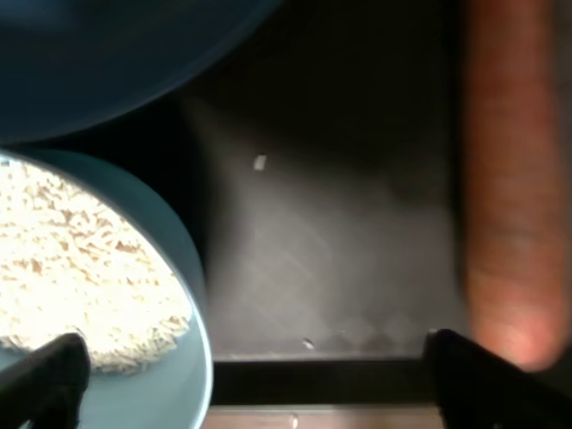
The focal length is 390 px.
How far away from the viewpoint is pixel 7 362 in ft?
0.49

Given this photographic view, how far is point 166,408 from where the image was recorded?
138 millimetres

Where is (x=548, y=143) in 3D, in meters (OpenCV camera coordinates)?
(0.070, -0.019, 0.107)

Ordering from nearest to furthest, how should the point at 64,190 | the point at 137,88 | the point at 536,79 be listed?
the point at 137,88 < the point at 536,79 < the point at 64,190

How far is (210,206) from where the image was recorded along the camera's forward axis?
0.447ft

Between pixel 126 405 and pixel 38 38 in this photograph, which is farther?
pixel 126 405

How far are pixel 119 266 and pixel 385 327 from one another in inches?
4.09

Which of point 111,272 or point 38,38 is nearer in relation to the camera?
point 38,38

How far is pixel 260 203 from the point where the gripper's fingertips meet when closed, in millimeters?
56

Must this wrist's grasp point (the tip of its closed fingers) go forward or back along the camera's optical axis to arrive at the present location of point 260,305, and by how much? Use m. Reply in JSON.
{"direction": "forward", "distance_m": 0.056}

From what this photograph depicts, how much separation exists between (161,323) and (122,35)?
0.335 feet

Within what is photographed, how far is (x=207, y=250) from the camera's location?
142 millimetres

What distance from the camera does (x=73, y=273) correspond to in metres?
0.14

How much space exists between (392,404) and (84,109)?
0.15 m

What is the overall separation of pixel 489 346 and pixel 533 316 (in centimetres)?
1.9

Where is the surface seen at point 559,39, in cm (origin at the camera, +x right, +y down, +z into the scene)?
(8.0, -5.1, 11.9)

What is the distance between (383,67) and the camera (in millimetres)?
121

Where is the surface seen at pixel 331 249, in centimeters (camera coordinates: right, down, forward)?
(1.6, 1.3, 14.2)

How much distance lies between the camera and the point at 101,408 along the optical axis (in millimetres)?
149

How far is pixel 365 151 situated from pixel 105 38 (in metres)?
0.09

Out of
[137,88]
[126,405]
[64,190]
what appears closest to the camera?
[137,88]

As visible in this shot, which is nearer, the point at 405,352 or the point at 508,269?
the point at 508,269

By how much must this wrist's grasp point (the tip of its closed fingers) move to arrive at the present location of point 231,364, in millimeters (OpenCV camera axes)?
(-15, 28, 65)

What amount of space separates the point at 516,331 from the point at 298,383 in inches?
3.23

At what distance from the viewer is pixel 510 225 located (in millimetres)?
115

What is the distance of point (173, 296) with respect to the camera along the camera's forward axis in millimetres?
143

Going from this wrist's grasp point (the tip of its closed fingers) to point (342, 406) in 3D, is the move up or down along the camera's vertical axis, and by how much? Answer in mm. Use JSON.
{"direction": "down", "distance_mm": 44}
